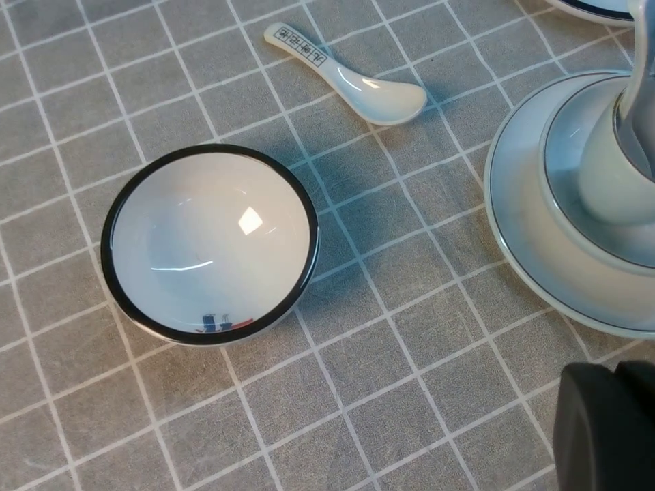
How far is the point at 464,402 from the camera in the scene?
350 mm

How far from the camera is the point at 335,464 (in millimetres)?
339

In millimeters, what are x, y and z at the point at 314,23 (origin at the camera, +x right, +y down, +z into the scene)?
(-9, -158, 442)

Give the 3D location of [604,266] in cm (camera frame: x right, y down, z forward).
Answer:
(16.5, 1.3, 35.8)

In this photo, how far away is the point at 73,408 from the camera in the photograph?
35.2cm

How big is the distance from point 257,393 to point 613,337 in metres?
0.214

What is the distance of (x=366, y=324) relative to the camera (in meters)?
0.367

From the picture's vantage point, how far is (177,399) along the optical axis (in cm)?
35.2

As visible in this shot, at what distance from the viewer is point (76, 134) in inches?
16.18

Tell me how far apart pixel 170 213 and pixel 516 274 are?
0.209 metres

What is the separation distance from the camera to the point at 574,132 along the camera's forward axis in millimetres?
365

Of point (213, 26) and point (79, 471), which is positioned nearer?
point (79, 471)

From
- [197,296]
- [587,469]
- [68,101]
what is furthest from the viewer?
[68,101]

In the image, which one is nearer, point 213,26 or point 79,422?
point 79,422

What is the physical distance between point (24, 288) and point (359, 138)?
0.730 ft

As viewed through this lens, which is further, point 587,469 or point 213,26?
point 213,26

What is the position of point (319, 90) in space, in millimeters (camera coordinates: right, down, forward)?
(-5, -106, 423)

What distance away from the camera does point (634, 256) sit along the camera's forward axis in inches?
13.41

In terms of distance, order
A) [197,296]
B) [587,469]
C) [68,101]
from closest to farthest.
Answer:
1. [587,469]
2. [197,296]
3. [68,101]

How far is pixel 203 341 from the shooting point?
0.312 meters

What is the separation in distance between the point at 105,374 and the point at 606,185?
0.975 feet

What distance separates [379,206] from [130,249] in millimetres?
151

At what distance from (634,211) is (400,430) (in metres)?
0.177
